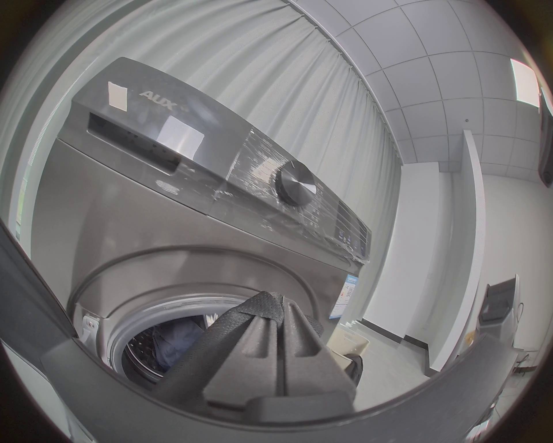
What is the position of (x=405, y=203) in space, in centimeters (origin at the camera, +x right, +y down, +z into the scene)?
(226.2, -30.4, 210.1)

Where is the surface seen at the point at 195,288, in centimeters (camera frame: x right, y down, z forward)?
(-9.6, 8.2, 15.6)

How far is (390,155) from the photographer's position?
1927 millimetres

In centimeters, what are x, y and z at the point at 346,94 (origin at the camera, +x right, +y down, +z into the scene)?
(72.5, -130.0, 116.9)

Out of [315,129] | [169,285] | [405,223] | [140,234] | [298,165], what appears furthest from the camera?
[405,223]

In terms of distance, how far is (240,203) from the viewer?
0.16 meters

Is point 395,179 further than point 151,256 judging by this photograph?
Yes

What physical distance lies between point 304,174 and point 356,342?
109.1 cm

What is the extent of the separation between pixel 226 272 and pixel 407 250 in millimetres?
2667

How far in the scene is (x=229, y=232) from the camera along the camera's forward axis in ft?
0.53

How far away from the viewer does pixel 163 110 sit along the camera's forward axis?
4.11 inches

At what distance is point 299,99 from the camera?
0.87m

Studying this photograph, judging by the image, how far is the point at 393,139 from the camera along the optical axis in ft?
6.49

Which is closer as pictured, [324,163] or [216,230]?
[216,230]

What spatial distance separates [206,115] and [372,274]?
7.842 feet

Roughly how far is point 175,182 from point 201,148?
42 mm

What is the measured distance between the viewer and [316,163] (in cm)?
100.2

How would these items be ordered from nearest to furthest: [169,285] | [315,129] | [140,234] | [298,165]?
[140,234], [169,285], [298,165], [315,129]

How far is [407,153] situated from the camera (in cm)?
207.3

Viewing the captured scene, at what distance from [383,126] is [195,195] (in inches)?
109.09

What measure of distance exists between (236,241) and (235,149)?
10.2 centimetres

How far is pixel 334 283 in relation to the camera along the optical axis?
0.28 m

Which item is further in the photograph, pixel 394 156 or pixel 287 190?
pixel 394 156
